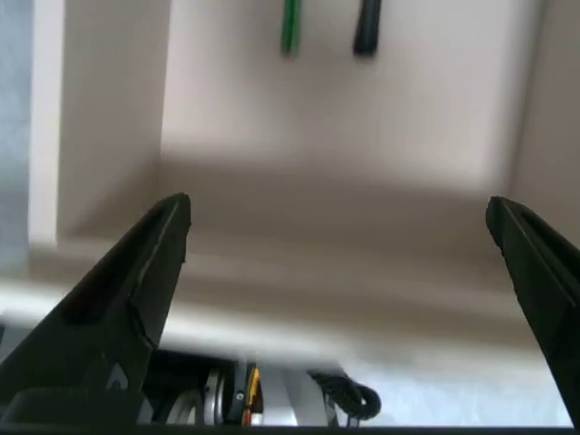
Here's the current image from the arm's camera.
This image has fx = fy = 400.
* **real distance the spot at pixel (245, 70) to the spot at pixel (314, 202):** 5.4 in
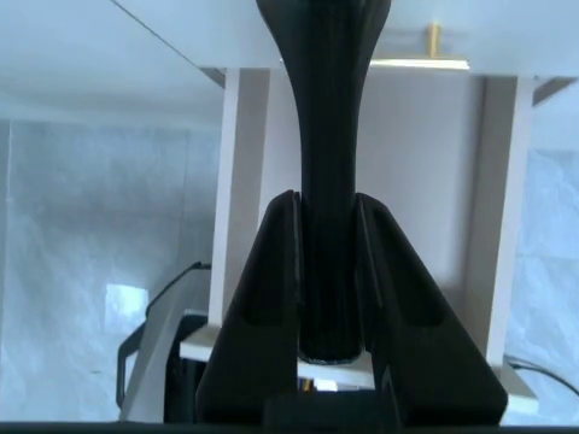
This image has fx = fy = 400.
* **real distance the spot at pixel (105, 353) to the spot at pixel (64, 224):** 15.7 in
